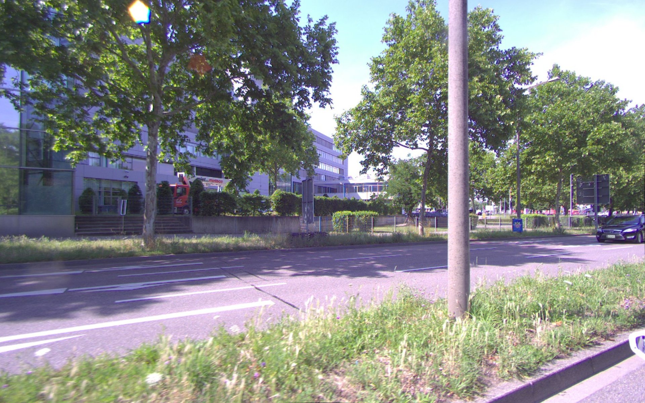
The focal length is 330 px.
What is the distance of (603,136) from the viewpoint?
2288cm

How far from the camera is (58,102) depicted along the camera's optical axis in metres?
12.9

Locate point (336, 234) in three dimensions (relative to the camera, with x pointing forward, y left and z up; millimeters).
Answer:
(15778, -531, -1410)

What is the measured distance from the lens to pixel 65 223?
18.6 meters

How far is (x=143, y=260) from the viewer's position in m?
10.6

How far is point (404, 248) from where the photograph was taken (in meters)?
13.9

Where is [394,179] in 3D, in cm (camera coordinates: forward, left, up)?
(3961, -839, 284)

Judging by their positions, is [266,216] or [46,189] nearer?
[46,189]

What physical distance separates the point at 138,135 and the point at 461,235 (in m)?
15.7

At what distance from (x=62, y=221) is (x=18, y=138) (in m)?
4.66

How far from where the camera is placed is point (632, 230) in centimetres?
1783

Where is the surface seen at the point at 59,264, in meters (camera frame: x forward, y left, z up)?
(9.76, 7.83, -1.72)

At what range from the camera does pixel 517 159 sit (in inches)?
1090

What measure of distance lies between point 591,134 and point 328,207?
21.9 metres

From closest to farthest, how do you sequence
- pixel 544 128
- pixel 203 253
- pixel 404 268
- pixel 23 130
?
pixel 404 268
pixel 203 253
pixel 23 130
pixel 544 128

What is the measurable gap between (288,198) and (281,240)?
1236cm

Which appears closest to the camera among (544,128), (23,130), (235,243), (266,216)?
(235,243)

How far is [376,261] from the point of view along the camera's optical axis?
33.2ft

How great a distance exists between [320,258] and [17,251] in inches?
385

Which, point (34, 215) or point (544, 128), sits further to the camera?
point (544, 128)

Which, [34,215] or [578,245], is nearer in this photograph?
[578,245]

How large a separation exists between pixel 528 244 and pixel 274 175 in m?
29.3

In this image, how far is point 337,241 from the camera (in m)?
15.1
